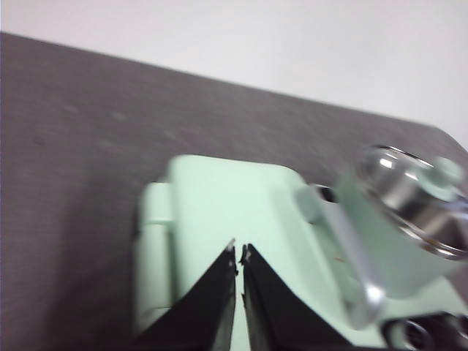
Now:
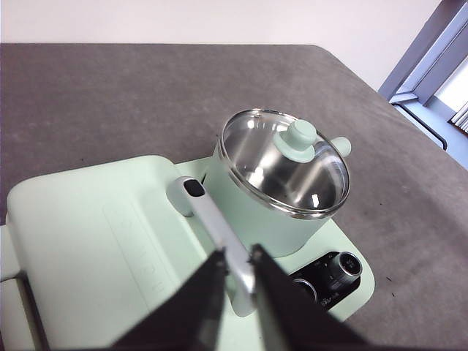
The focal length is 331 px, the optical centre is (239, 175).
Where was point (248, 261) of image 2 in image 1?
[374, 276]
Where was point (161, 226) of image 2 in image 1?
[287, 223]
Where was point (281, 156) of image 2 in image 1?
[417, 190]
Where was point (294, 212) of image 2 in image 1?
[426, 242]
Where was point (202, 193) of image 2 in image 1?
[335, 201]
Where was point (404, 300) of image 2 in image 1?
out of view
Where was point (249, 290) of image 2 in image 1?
[374, 299]
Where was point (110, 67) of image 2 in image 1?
[248, 103]
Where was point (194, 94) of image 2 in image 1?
[314, 139]
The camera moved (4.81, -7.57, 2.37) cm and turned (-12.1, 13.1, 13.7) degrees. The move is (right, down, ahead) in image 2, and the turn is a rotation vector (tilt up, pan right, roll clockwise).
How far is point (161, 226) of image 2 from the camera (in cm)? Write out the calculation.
In image 1: (287, 223)
Lens distortion: small
With the camera's turn undone = (287, 223) rotated by (12.1, -13.1, -13.7) degrees = (213, 149)
Parallax in y = 149 - 226 = -77 px
Pixels from centre = 149 - 175 = -26 px
Depth = (focal length * move down - pixels from centre * move ahead) / parallax = (331 * (-7.57) - (-26) * 2.37) / (-77) = (-2505.67 - (-61.62)) / (-77) = -2444.05 / (-77) = 31.7 cm
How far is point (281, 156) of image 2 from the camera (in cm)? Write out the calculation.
In image 1: (417, 190)
Lens distortion: small
With the camera's turn undone = (417, 190) rotated by (12.1, -13.1, -13.7) degrees = (323, 90)
Parallax in y = 90 - 156 = -66 px
Pixels from centre = 90 - 175 = -85 px
Depth = (focal length * move down - pixels from centre * move ahead) / parallax = (331 * (-7.57) - (-85) * 2.37) / (-66) = (-2505.67 - (-201.45)) / (-66) = -2304.22 / (-66) = 34.9 cm
